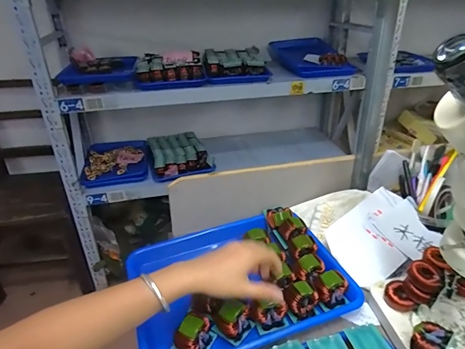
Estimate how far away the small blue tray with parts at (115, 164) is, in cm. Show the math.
Opposite edges: (81, 172), (149, 165)
Actual size ≈ 28.9 cm
Size in pixels = sqrt((149 - 81)^2 + (172 - 165)^2) = 68 px
Focal length ≈ 340 px
Distance from the camera = focal length * actual size / size in pixels = 340 * 28.9 / 68 = 144.5 cm
